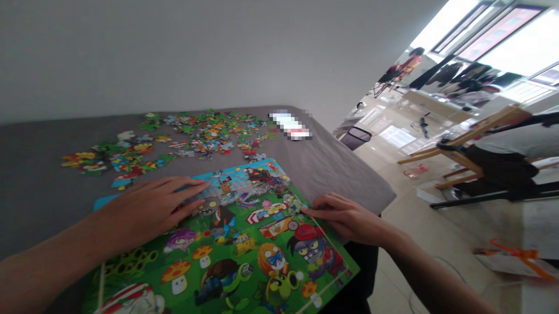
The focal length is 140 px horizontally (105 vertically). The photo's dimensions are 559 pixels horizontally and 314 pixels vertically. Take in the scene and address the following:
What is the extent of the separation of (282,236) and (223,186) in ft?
0.497

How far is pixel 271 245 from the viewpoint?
0.221m

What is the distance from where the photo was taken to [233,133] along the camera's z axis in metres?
0.376

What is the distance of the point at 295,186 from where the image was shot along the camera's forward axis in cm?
30.5

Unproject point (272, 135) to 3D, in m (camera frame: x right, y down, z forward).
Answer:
(-0.020, -0.080, 0.404)

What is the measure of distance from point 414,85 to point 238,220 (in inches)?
201.40

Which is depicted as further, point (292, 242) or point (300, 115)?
point (300, 115)

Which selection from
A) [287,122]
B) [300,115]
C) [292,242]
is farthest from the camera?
[300,115]

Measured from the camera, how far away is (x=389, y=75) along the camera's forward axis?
2.722 m

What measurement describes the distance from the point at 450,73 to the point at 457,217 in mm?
3779

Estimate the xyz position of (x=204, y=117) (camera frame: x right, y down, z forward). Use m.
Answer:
(-0.198, -0.141, 0.387)

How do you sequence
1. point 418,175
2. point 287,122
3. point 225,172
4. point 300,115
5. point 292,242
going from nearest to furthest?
1. point 292,242
2. point 225,172
3. point 287,122
4. point 300,115
5. point 418,175

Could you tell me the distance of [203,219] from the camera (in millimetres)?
227

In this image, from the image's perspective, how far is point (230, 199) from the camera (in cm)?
25.7

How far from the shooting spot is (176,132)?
0.334 m

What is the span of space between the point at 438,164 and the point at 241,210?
2.216 m

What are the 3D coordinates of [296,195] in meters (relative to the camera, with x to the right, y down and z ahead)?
(0.036, 0.103, 0.290)

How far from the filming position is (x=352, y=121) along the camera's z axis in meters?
1.346

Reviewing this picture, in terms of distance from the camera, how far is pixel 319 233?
9.71 inches

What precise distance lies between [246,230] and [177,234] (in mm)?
94

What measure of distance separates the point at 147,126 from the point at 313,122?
43.9cm

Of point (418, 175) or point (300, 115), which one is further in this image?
point (418, 175)

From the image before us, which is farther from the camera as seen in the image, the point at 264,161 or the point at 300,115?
the point at 300,115
